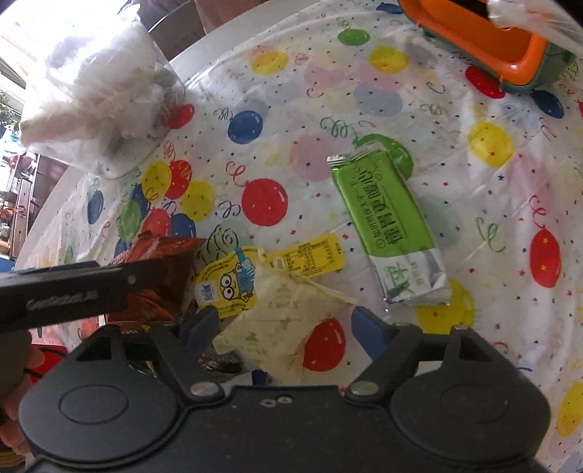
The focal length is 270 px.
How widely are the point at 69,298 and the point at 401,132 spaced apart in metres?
0.249

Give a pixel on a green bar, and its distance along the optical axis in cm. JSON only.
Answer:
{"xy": [390, 218], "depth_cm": 16.7}

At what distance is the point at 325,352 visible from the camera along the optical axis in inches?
7.01

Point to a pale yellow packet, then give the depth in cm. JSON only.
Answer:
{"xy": [288, 313], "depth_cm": 13.9}

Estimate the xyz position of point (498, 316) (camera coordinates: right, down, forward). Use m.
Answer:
(0.145, 0.047, 0.139)

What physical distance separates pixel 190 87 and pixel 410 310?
37.0cm

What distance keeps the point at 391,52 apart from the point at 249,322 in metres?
0.295

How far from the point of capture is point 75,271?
0.098m

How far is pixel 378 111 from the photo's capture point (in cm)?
20.9

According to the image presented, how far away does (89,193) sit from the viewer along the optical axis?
0.335 m

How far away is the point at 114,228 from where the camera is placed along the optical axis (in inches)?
11.29

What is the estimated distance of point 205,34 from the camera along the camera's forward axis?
499mm

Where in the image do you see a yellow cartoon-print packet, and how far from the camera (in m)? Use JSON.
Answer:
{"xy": [226, 284], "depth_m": 0.206}

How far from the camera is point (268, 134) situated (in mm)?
240

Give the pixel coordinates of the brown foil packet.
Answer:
(160, 254)

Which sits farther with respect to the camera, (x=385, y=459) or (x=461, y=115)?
(x=461, y=115)

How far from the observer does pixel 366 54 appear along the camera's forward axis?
230 millimetres

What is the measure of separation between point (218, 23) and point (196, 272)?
1.985 ft

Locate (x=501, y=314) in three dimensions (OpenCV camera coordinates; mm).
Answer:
(147, 45, 139)

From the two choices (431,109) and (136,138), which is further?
(136,138)
